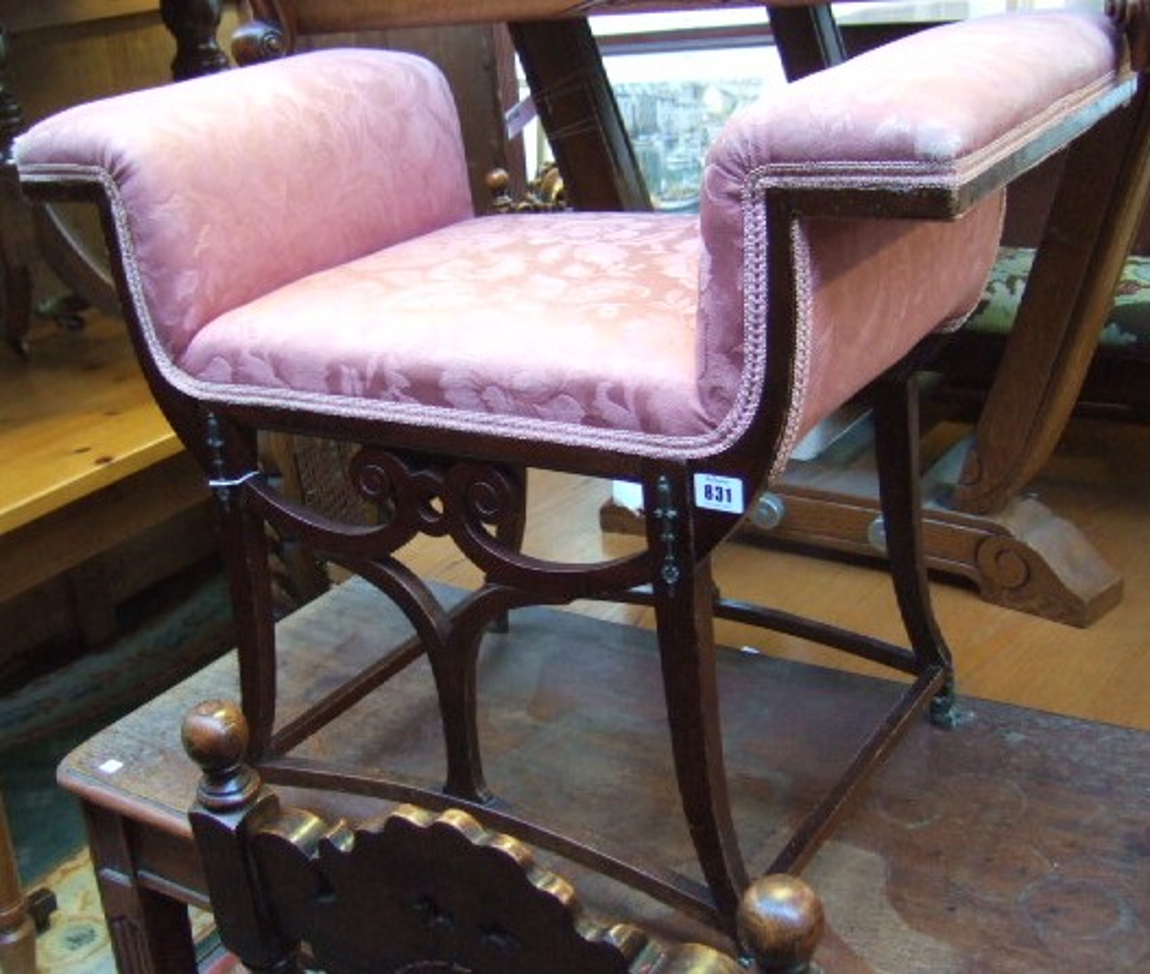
Compared to 0.3 meters, is the upholstered arm rest at (260, 173) wider? Yes or no?
No
Need depth of the curved stool leg at (695, 695) from the camera. (in metres)
About 1.43 meters
length the turned wood finial at (219, 754) please
(in metres)
About 0.06 meters
